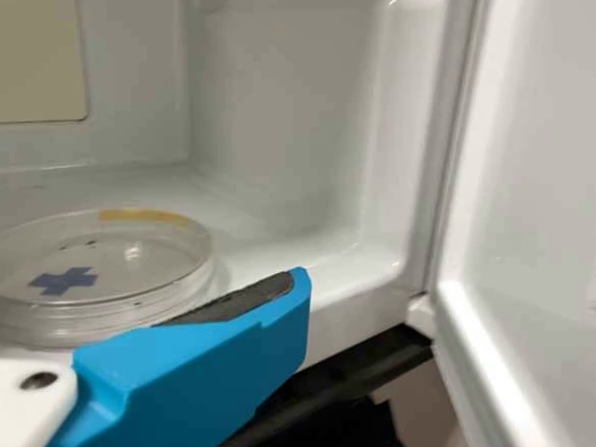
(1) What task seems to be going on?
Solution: The gripper seems to be placing a clear round dish into a white compartment or taking it out.
(2) What's the camera depth reading for pixel (x=175, y=25), in inches?
Solution: 12.9
(3) Pixel (x=438, y=88) vs pixel (x=543, y=3), which is nearer the lens?
Solution: pixel (x=543, y=3)
(4) Looking at this photo, what's the depth of pixel (x=554, y=208), in inches?
Solution: 5.9
(5) Which is nearer in depth, the door located at (x=554, y=177) or the cabinet floor located at (x=266, y=251)?
Solution: door
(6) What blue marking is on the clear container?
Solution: It has a blue cross-shaped marking.
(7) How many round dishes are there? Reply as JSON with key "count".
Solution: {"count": 1}
